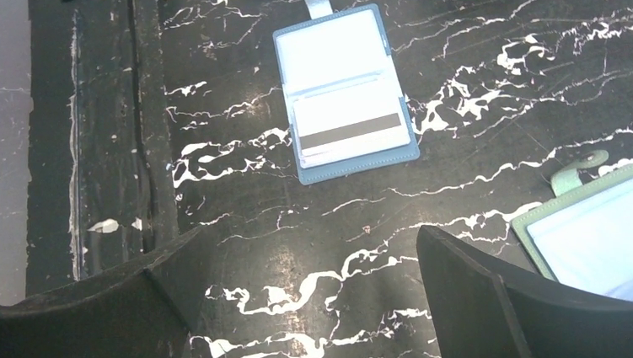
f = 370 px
the paler holder at x=608, y=229 depth from viewpoint (cm):
26.0
the surface at x=427, y=342 depth value (cm):
26.6
camera depth of the surface at x=612, y=250 (cm):
25.5
